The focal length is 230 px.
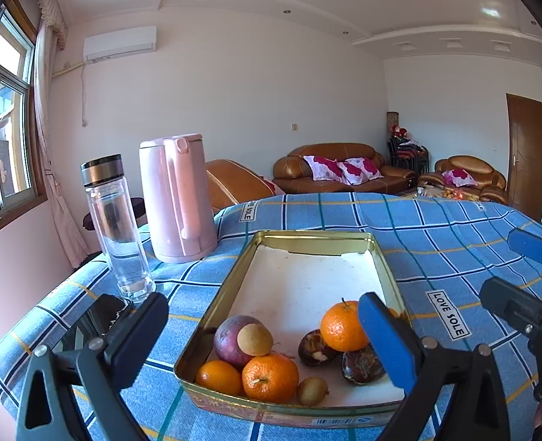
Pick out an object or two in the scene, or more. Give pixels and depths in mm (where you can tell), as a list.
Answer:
- clear water bottle (117,228)
- small brown fruit (313,391): 140 mm
- pink kettle (175,199): 341 mm
- gold metal tray (319,238): 375 mm
- small tan longan (255,339): 159 mm
- phone (96,319): 232 mm

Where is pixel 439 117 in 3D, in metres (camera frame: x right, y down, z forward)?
(3.095, -1.900, 3.032)

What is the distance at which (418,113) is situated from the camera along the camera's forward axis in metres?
3.386

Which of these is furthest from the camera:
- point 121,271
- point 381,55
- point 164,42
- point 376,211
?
point 381,55

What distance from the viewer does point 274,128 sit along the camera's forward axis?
2.765 metres

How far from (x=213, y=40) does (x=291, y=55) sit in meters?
1.109

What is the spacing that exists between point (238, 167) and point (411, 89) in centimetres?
414.3

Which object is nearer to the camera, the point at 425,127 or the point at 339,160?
the point at 339,160

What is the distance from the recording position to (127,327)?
2.65 inches

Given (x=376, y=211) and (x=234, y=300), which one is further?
(x=376, y=211)

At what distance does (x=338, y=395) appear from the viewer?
0.148 m

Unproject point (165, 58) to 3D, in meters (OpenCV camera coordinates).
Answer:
(-1.108, -1.765, 1.831)

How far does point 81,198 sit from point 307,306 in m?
2.527

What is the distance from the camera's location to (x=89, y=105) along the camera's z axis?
155.3cm

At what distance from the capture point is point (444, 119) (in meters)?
2.965

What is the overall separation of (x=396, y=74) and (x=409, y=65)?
37.3cm

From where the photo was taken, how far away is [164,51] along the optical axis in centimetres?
178.9

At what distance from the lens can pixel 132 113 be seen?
1853 millimetres
